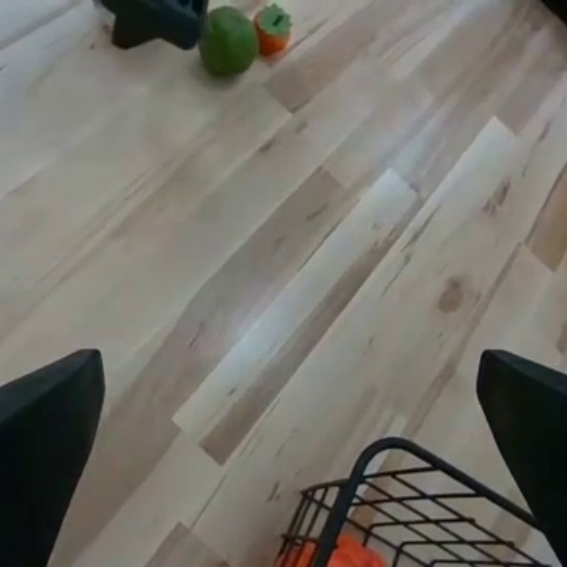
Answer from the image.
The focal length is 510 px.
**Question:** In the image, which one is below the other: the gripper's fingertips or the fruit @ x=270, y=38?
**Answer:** In the image, the gripper's fingertips are below the fruit @ x=270, y=38.

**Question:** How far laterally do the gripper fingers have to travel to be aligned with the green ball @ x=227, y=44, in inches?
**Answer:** Just about 1.1 in left.

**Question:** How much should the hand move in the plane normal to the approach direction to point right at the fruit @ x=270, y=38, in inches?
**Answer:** The gripper should go 0.2 in right and 4.1 in up.

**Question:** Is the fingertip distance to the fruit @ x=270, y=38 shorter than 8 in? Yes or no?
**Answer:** no

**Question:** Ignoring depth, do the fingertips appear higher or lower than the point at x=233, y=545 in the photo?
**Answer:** In the photo, the fingertips appear higher than the point at x=233, y=545.

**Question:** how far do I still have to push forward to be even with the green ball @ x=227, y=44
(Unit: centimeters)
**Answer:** Around 32.4 cm to go.

